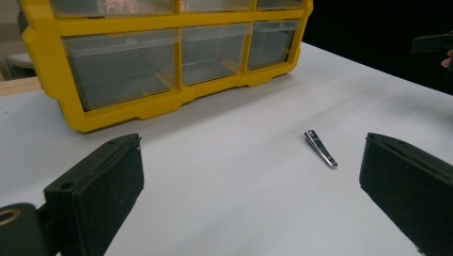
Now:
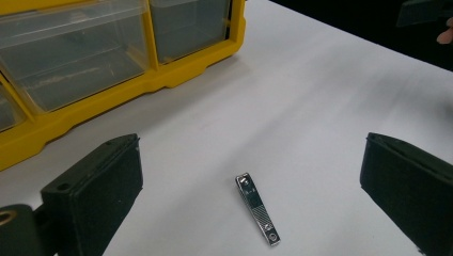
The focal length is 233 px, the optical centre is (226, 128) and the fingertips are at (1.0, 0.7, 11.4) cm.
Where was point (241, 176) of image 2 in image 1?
[309, 130]
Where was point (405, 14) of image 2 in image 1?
[416, 45]
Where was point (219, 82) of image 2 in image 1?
[281, 87]
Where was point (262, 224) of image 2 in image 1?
[325, 156]
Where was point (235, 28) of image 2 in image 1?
[293, 54]
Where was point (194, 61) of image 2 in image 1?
[266, 71]
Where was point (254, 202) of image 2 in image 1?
[318, 145]
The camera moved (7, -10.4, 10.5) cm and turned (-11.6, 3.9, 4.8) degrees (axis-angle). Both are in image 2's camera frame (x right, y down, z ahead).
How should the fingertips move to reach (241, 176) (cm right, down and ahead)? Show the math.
Match in image 1: (309, 130)
Lens distortion: small
With the camera's turn undone = (309, 130) rotated by (11.6, -3.9, -4.8) degrees = (291, 76)
Disparity in y = 76 - 176 = -100 px
Pixels from centre = 76 - 128 = -52 px
Depth = (focal length * move down - pixels from centre * move ahead) / disparity = (233 * (-10.4) - (-52) * 10.5) / (-100) = (-2423.2 - (-546)) / (-100) = -1877.2 / (-100) = 18.8 cm
Right of the camera = (x - centre x) * depth / focal length = (241 - 226) * 18.8 / 233 = 1.2 cm
Down from the camera = (y - centre y) * depth / focal length = (176 - 128) * 18.8 / 233 = 3.9 cm
Offset = (right, down, depth) - fingertips = (1.2, 3.9, 18.8) - (1.0, 0.7, 11.4) = (0.2, 3.2, 7.4) cm
Between the fingers? no
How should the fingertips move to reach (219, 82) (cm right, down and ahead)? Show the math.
Match in image 1: (281, 87)
Lens distortion: small
With the camera's turn undone = (281, 87) rotated by (11.6, -3.9, -4.8) degrees = (261, 33)
Disparity in y = 33 - 82 = -49 px
Pixels from centre = 33 - 128 = -95 px
Depth = (focal length * move down - pixels from centre * move ahead) / disparity = (233 * (-10.4) - (-95) * 10.5) / (-49) = (-2423.2 - (-997.5)) / (-49) = -1425.7 / (-49) = 29.1 cm
Right of the camera = (x - centre x) * depth / focal length = (219 - 226) * 29.1 / 233 = -0.9 cm
Down from the camera = (y - centre y) * depth / focal length = (82 - 128) * 29.1 / 233 = -5.7 cm
Offset = (right, down, depth) - fingertips = (-0.9, -5.7, 29.1) - (1.0, 0.7, 11.4) = (-1.9, -6.4, 17.7) cm
Between the fingers? no
